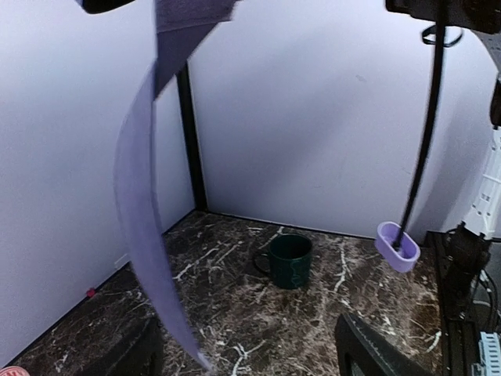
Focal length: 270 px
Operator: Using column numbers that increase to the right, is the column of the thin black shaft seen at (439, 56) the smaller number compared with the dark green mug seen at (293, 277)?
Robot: no
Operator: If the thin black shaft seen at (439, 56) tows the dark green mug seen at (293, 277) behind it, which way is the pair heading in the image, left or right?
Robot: right
